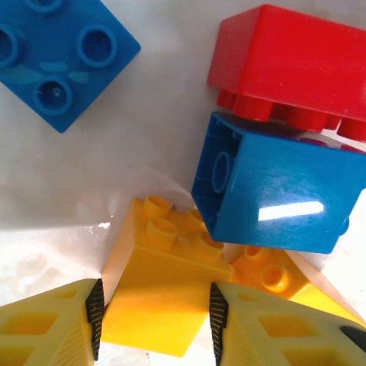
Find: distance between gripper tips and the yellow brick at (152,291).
The gap is 0.2 inches.
